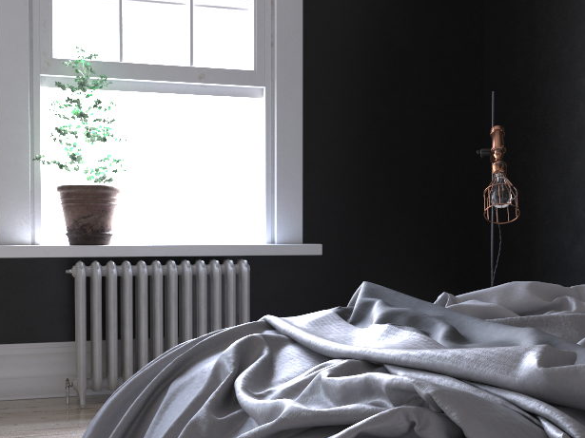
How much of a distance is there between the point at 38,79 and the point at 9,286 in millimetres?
1222

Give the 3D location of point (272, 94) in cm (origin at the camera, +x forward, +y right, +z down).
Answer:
(538, -13, -79)

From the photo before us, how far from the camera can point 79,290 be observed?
469cm

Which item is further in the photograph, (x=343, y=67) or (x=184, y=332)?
(x=343, y=67)

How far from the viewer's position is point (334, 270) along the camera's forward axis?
18.4 feet

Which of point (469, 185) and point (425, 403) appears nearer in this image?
point (425, 403)

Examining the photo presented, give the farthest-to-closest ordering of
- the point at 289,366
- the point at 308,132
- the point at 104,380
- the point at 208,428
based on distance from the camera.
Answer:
the point at 308,132 → the point at 104,380 → the point at 289,366 → the point at 208,428

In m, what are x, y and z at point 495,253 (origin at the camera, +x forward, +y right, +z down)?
(5.80, 1.39, 0.24)

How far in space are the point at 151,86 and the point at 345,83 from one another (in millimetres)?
1302

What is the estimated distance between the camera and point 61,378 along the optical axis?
4.99 m

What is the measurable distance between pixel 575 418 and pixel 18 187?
13.2 ft

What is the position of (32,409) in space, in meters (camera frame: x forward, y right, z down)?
(4.62, -1.44, 1.06)

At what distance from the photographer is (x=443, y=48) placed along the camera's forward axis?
19.3 ft

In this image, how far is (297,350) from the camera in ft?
7.52

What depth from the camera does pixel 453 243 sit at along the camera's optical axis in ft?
19.3

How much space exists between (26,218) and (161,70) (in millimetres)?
1193

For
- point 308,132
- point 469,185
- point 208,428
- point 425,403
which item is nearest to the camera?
point 425,403

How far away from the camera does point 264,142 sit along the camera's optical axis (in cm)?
535

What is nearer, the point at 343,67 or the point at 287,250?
the point at 287,250

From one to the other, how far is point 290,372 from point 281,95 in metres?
3.43

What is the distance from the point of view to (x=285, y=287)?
18.0 ft

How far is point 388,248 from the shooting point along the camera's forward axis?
225 inches

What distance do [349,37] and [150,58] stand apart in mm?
1356
